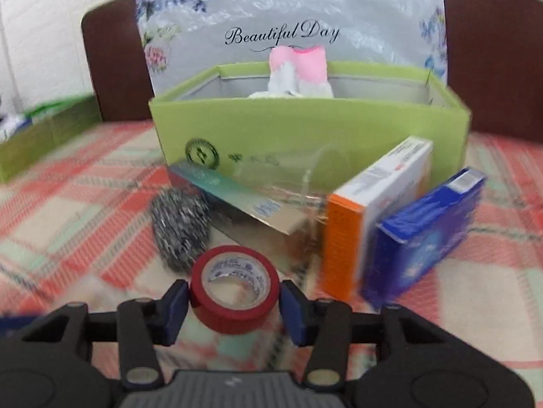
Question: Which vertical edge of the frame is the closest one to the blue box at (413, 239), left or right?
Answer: right

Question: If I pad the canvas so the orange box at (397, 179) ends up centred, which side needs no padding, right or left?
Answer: left

